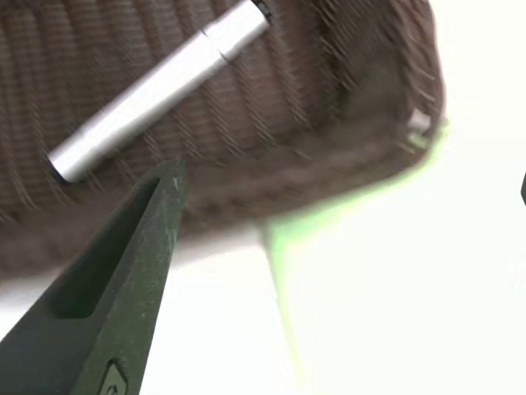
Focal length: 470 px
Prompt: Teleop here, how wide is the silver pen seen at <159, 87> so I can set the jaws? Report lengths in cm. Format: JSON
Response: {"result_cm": 2.5}

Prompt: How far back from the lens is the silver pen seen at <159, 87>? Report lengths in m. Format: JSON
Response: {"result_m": 0.274}

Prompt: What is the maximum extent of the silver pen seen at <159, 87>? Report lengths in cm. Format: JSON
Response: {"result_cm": 15.9}

